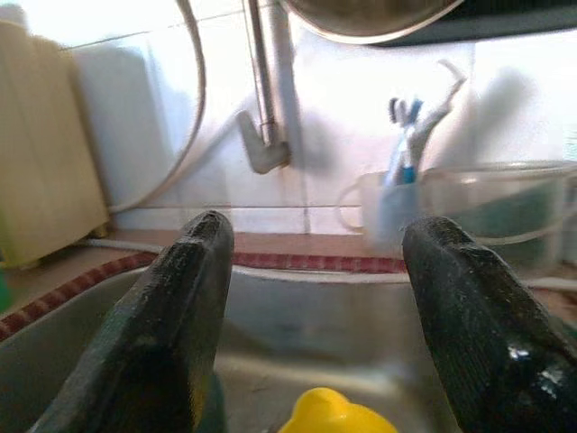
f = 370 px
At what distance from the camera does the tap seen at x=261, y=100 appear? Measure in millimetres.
I'd estimate 411 millimeters.
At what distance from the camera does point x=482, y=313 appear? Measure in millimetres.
I'd estimate 62 millimeters.
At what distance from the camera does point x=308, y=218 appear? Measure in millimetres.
I'd estimate 473 millimeters.
